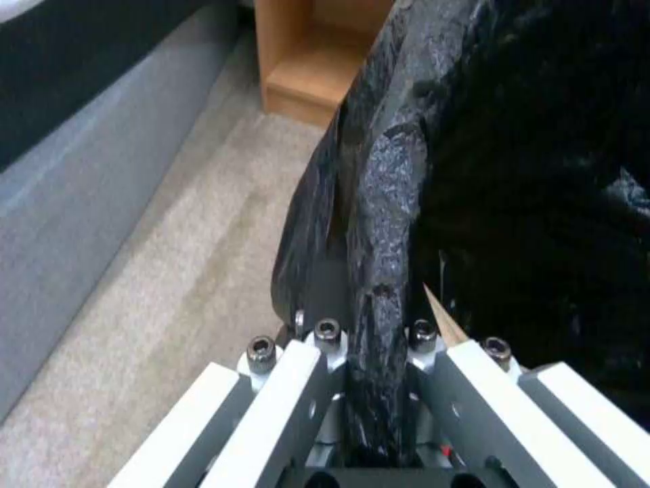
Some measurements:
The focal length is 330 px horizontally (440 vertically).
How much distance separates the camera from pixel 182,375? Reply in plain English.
Along the camera's viewing axis, pixel 182,375 is 479 millimeters out.

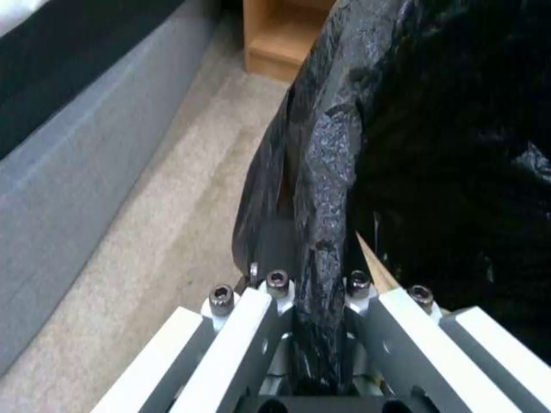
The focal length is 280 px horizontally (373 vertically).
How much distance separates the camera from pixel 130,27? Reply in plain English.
Along the camera's viewing axis, pixel 130,27 is 539 millimeters out.

